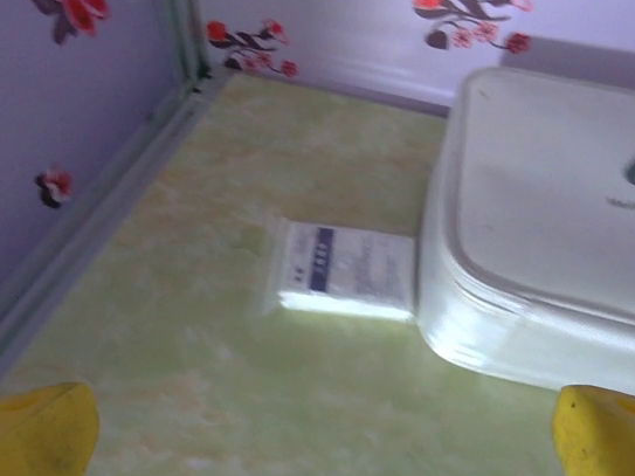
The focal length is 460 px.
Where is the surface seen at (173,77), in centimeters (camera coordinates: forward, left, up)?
(54.5, 17.1, 19.1)

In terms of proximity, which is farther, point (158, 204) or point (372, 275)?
point (158, 204)

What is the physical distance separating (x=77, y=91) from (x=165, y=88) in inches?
5.12

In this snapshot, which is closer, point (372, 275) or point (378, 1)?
point (372, 275)

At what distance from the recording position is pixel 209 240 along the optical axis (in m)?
0.380

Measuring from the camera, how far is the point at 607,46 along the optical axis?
407 mm

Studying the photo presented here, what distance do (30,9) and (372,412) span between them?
15.49 inches

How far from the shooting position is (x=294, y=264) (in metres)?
0.336

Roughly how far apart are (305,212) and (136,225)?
0.144m

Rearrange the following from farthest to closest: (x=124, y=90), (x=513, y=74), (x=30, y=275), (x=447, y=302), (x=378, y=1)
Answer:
(x=124, y=90)
(x=378, y=1)
(x=30, y=275)
(x=513, y=74)
(x=447, y=302)

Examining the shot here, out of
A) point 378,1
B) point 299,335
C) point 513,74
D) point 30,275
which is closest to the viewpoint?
point 299,335

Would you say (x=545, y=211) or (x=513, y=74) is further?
(x=513, y=74)

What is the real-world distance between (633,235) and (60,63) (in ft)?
1.491

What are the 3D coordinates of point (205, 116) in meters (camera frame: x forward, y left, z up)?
(0.478, 0.117, 0.127)

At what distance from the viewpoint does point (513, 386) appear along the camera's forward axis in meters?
0.311

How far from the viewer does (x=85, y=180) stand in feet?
1.509

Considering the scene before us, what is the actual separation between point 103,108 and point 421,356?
0.381 metres

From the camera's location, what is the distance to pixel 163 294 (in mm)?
348

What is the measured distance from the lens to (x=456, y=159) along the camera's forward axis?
1.025ft

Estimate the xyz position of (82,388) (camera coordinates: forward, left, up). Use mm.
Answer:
(88, 45, -29)

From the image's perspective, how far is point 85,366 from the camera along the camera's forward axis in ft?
1.024

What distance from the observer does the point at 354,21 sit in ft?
1.539

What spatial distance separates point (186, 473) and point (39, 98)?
1.056ft
